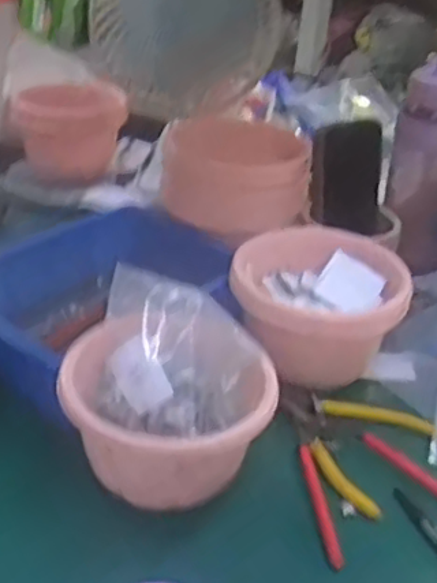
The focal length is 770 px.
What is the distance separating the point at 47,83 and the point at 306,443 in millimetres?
606

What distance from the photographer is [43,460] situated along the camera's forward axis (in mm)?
597

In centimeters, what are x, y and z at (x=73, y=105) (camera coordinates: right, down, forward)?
(-18.9, -24.2, 98.7)

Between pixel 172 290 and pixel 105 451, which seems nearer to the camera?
pixel 105 451

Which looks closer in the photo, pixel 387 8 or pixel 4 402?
pixel 4 402

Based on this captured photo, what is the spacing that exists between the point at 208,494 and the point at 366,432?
0.167 meters

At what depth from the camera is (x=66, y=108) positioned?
985 mm

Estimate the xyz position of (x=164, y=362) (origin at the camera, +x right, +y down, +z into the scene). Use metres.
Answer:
(-0.040, 0.052, 0.577)

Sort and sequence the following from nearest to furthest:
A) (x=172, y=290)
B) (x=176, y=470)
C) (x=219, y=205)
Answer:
(x=176, y=470) → (x=172, y=290) → (x=219, y=205)

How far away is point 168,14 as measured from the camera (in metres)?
0.894

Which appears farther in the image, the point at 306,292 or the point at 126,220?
the point at 126,220

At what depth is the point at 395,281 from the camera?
70.8 cm

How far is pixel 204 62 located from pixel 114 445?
567 mm

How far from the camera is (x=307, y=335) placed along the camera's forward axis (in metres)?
0.665

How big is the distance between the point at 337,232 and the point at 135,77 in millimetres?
383

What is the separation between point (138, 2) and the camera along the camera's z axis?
89.3cm

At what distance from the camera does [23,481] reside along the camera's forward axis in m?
0.582

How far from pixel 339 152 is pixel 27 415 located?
0.387 m

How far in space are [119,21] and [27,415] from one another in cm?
51.5

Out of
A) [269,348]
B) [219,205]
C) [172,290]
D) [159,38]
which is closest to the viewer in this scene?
[172,290]

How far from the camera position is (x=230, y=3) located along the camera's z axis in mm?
893

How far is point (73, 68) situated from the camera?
0.977 metres

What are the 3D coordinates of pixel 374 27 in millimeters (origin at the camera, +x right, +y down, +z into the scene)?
(561, -945, 2732)
